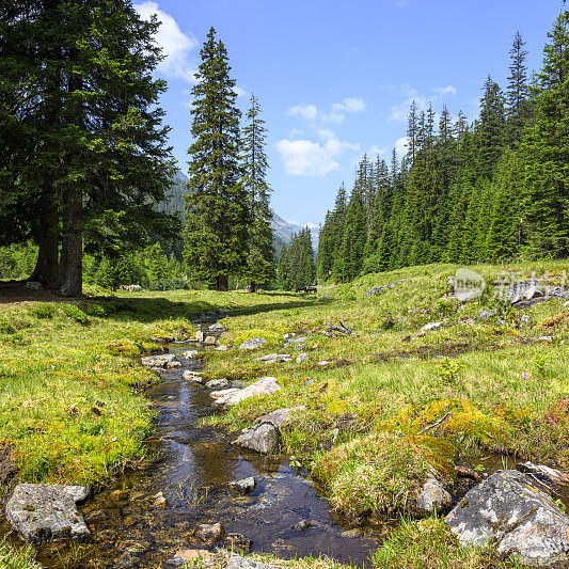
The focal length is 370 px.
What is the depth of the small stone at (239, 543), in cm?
377.9
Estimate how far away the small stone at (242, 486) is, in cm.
486.3
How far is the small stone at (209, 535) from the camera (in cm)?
392.2
